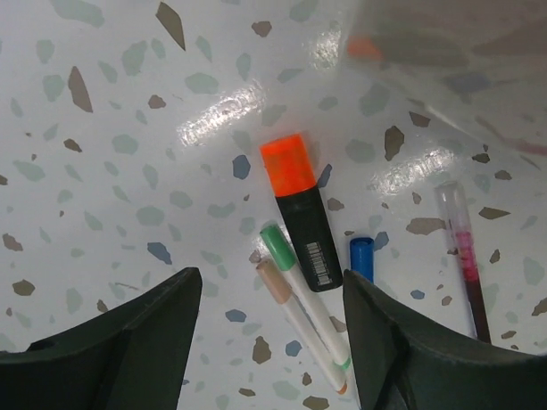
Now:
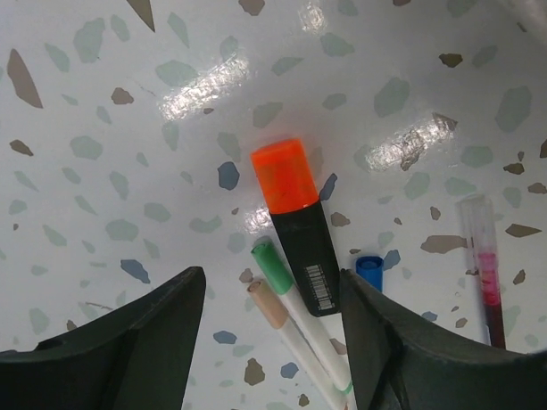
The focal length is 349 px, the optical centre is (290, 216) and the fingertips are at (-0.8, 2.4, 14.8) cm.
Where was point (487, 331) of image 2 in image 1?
[470, 307]
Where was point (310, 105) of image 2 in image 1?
[308, 107]
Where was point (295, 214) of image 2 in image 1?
[297, 196]
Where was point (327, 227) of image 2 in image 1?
[325, 211]
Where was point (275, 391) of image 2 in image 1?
[280, 370]
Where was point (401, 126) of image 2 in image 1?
[384, 123]
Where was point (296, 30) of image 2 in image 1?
[297, 47]
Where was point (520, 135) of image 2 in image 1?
[484, 131]
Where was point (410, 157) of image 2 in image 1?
[392, 149]
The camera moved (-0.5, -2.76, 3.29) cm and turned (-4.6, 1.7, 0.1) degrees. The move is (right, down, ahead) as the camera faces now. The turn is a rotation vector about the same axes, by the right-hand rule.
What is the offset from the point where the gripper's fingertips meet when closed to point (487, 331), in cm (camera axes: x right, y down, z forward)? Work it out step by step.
Same point in image 1: (470, 307)
Lens distortion: small
With the camera's turn undone = (470, 307) rotated by (4.6, -1.7, -0.1) degrees = (454, 276)
Disparity in y = 276 - 331 = -55 px
Pixels from centre = 276 - 216 = 60 px
Depth = (focal length * move down - pixels from centre * move ahead) / disparity = (349 * (-2.76) - 60 * 3.29) / (-55) = (-963.24 - 197.4) / (-55) = -1160.64 / (-55) = 21.1 cm
Right of the camera ~ 12.1 cm
Down from the camera ~ 7.0 cm
Offset = (right, down, depth) - fingertips = (12.1, 7.0, 21.1) - (-0.8, 2.4, 14.8) = (12.9, 4.6, 6.3) cm
Between the fingers? no
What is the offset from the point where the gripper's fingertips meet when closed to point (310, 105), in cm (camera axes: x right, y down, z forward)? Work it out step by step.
Same point in image 1: (308, 107)
Lens distortion: small
With the camera's turn undone = (308, 107) rotated by (4.6, -1.7, -0.1) degrees = (298, 76)
Disparity in y = 76 - 105 = -29 px
Pixels from centre = 76 - 216 = -140 px
Depth = (focal length * move down - pixels from centre * move ahead) / disparity = (349 * (-2.76) - (-140) * 3.29) / (-29) = (-963.24 - (-460.6)) / (-29) = -502.64 / (-29) = 17.3 cm
Right of the camera = (x - centre x) * depth / focal length = (310 - 290) * 17.3 / 349 = 1.0 cm
Down from the camera = (y - centre y) * depth / focal length = (105 - 216) * 17.3 / 349 = -5.5 cm
Offset = (right, down, depth) - fingertips = (1.0, -5.5, 17.3) - (-0.8, 2.4, 14.8) = (1.8, -7.9, 2.5) cm
Between the fingers? no
